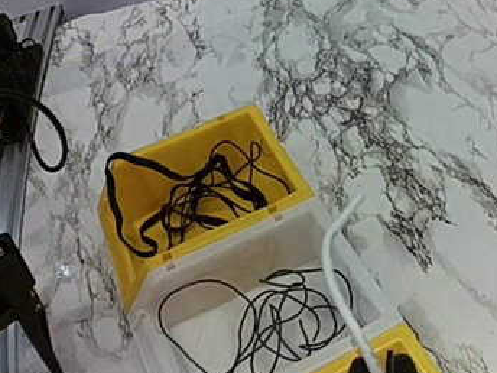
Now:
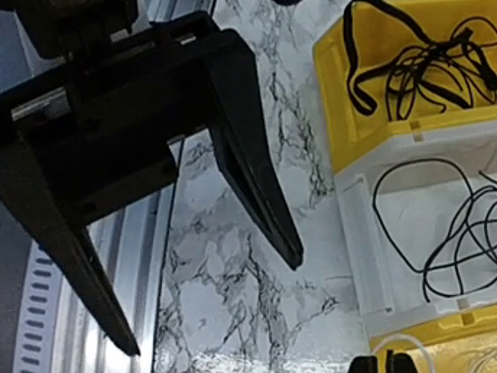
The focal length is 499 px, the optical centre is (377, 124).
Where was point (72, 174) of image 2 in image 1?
out of view
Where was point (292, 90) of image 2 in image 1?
[94, 250]
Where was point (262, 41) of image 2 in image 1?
[65, 212]
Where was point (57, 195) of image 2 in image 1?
moved
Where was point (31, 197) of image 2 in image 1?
moved
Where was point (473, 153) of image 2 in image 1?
[231, 267]
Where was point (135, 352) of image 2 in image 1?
out of view
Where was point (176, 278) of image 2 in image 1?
out of view
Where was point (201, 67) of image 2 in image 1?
moved
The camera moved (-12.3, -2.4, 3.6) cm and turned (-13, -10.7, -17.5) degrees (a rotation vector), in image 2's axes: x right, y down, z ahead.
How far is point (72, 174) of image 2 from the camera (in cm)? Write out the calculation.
Match in image 1: out of view, so can't triangulate
Depth by eye ≈ 16.9 cm
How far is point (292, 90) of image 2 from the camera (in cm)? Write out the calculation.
Match in image 1: (94, 250)
Lens distortion: too large to triangulate
Depth by eye ≈ 43.0 cm
